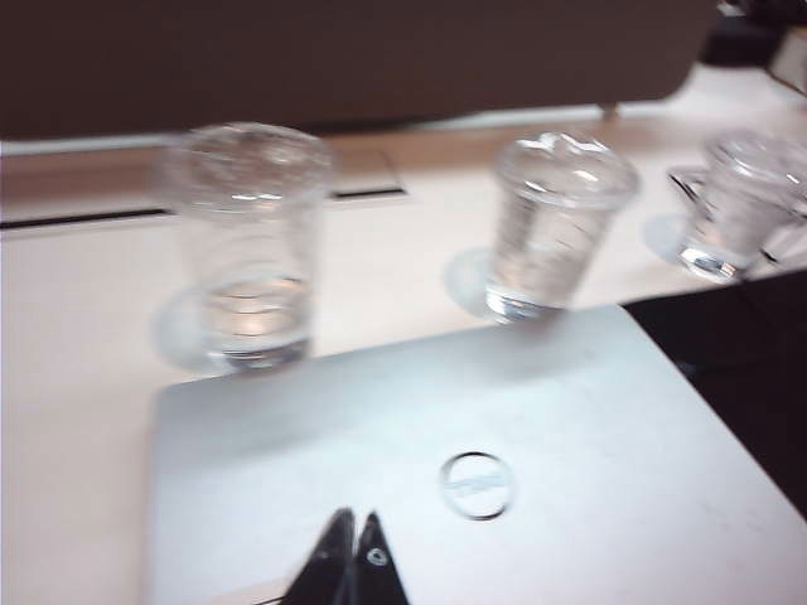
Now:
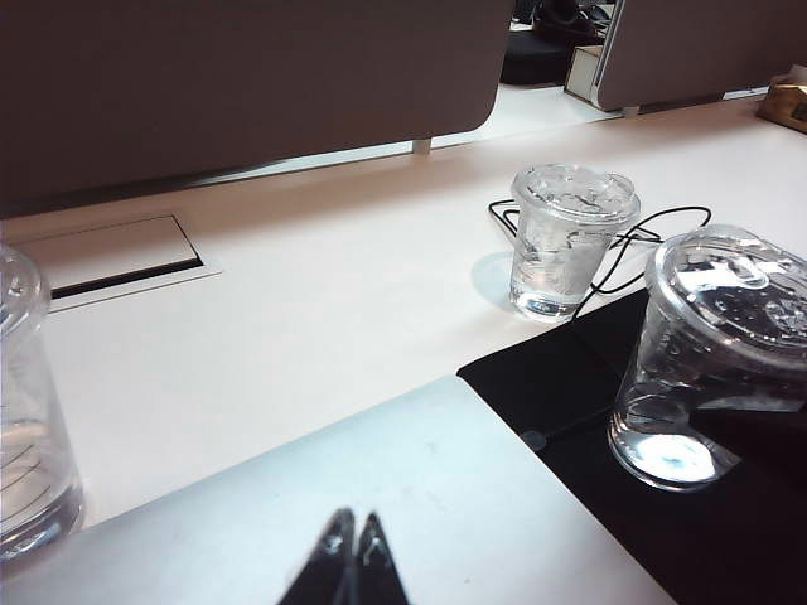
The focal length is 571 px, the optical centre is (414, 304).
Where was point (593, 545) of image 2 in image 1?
[729, 456]
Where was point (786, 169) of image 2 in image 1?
out of view
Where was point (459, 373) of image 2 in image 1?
[620, 304]
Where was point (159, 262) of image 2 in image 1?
[368, 187]
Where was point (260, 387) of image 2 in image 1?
[443, 290]
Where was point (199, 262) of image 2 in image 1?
[399, 191]
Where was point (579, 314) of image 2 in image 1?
[747, 278]
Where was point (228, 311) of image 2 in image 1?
[421, 231]
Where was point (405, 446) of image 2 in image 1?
[564, 350]
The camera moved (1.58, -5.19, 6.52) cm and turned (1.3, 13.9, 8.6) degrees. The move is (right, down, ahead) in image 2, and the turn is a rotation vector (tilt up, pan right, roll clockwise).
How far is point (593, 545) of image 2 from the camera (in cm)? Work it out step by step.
Match in image 1: (729, 456)
Lens distortion: small
With the camera's turn undone = (729, 456) rotated by (-1.3, -13.9, -8.6) degrees = (586, 420)
Shift in y = 420 - 545 = -125 px
Pixels from centre = 420 - 304 = 116 px
Depth = (focal length * move down - pixels from centre * move ahead) / shift = (571 * (-5.19) - 116 * 6.52) / (-125) = (-2963.49 - 756.32) / (-125) = -3719.81 / (-125) = 29.8 cm
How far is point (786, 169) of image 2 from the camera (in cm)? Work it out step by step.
Match in image 1: out of view, so can't triangulate
Depth: about 81.2 cm
